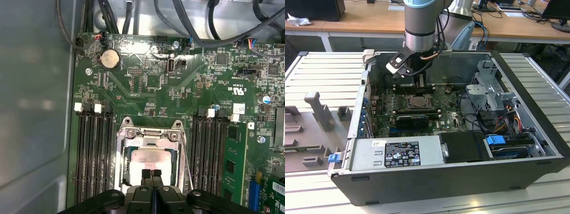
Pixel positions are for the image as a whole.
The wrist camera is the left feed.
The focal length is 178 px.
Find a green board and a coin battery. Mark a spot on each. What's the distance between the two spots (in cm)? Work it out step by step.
Green board: at (152, 96), depth ≈ 19.5 cm
Coin battery: at (110, 59), depth ≈ 19.0 cm
Offset in the image plane ≈ 6.0 cm
Depth offset = 19.5 − 19.0 = 0.5 cm
Total distance = √(offset in the image plane² + depth offset²) = √(6.0² + 0.5²) = 6.0 cm
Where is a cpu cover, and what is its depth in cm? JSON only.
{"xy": [149, 133], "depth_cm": 18.9}
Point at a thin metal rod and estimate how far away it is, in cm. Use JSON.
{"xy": [188, 169], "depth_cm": 19.2}
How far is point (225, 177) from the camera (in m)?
0.182
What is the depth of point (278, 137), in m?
0.188
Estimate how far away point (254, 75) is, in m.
0.193
